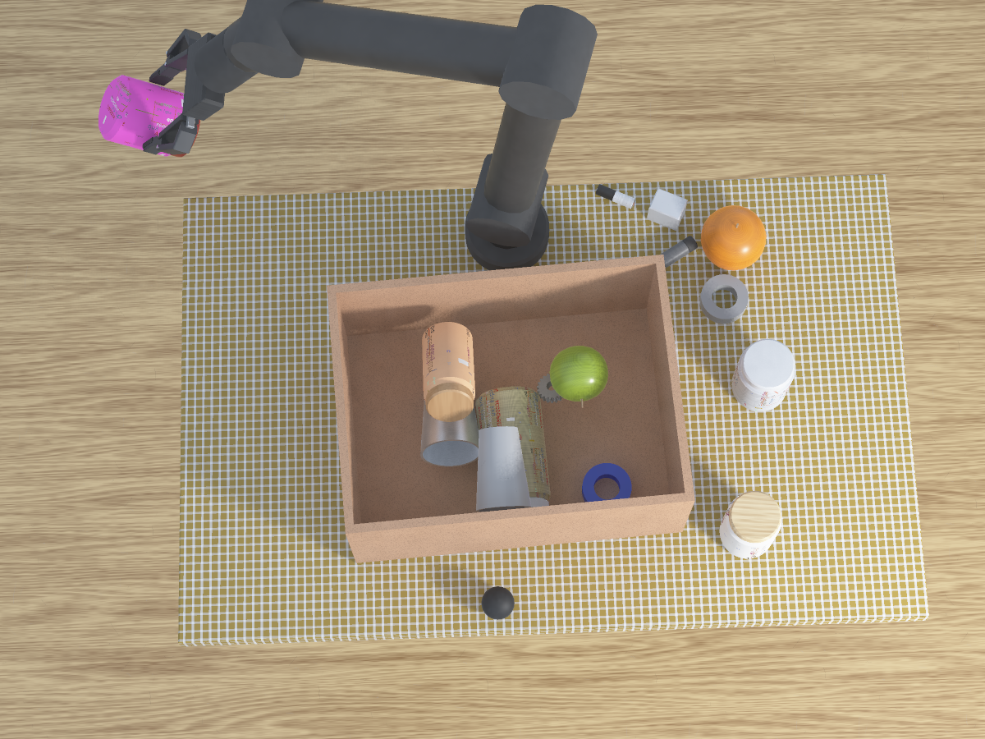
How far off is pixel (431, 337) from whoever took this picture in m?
2.38 m
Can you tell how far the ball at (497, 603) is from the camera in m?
2.36 m
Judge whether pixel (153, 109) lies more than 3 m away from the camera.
no
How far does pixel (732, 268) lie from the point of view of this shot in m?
2.49 m
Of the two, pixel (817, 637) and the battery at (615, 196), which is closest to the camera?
the battery at (615, 196)
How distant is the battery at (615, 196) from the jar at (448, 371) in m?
0.37 m
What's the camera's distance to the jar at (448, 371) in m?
2.33 m
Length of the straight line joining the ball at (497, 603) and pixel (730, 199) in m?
0.61 m
